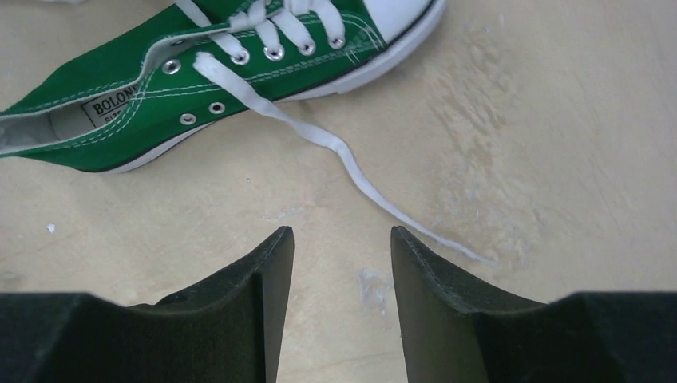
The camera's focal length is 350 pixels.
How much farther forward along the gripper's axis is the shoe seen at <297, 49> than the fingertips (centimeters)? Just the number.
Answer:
9.2
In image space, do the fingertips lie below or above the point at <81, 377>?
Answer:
above
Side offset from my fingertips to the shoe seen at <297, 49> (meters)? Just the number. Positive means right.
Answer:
-0.023
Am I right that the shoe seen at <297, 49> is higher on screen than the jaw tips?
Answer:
yes
